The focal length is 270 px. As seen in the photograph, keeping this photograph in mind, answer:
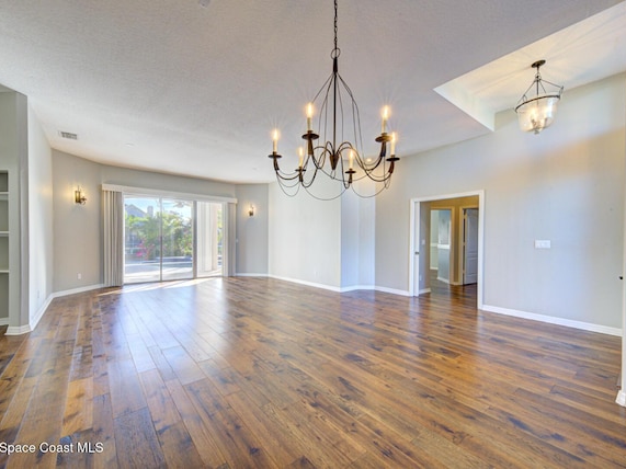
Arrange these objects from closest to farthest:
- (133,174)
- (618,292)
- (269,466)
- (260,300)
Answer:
(269,466), (618,292), (260,300), (133,174)

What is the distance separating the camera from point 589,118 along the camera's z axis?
3549mm

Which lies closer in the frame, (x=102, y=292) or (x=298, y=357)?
(x=298, y=357)

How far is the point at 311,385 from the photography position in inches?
87.4

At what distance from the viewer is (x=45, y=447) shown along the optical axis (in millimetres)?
1504

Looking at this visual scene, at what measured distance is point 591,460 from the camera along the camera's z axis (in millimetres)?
1529

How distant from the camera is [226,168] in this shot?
624 cm

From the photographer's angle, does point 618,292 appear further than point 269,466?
Yes

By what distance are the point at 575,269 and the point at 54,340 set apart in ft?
21.1

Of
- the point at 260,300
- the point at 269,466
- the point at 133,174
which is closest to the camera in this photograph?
the point at 269,466

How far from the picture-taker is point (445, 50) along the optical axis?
2.34m

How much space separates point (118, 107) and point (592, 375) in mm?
5644

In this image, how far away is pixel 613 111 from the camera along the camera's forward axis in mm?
3382

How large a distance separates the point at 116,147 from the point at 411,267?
5.97m

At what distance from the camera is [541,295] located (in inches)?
157

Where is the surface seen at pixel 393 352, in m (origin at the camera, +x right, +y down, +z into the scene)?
(0.83, 1.23, 2.88)

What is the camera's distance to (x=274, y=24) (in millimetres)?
2016

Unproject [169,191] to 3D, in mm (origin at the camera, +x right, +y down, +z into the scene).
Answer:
(-3654, -1096, 6842)

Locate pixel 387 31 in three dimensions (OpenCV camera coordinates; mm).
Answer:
(566, -1552, 2111)

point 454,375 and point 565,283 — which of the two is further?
point 565,283

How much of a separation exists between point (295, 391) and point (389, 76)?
2.96 meters

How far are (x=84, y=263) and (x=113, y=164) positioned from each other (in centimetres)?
224

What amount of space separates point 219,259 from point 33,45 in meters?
6.23
